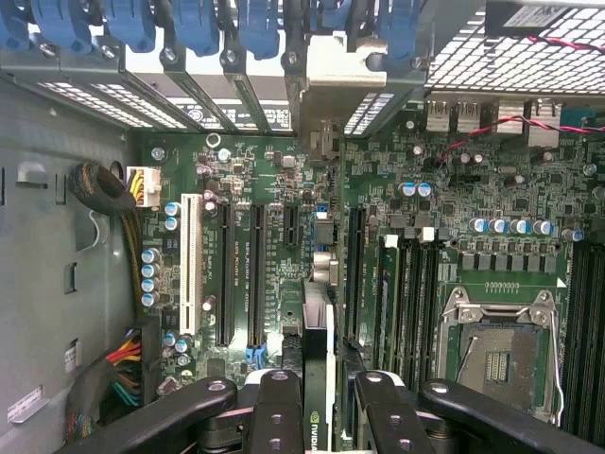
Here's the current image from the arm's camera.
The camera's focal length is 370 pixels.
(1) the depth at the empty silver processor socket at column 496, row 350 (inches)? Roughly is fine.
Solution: Seen from the camera, the empty silver processor socket at column 496, row 350 lies at a depth of 9 inches.
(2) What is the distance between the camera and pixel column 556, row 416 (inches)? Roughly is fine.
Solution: Pixel column 556, row 416 has a depth from the camera of 9 inches.
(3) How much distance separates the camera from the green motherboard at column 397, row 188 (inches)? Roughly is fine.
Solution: Along the camera's viewing axis, the green motherboard at column 397, row 188 is 9 inches out.
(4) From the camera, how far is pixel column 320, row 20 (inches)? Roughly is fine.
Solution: The distance between the lens and pixel column 320, row 20 is 5 inches.
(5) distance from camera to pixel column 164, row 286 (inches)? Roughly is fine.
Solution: From where the picture was taken, pixel column 164, row 286 is about 9 inches away.
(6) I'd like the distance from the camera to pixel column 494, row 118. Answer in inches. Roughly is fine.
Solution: Pixel column 494, row 118 is at a depth of 8 inches.
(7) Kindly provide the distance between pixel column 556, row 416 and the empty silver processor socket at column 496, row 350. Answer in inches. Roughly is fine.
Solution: The distance separating pixel column 556, row 416 and the empty silver processor socket at column 496, row 350 is roughly 2 inches.
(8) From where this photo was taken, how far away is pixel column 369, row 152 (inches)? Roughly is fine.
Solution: The photo places pixel column 369, row 152 at a depth of 9 inches.
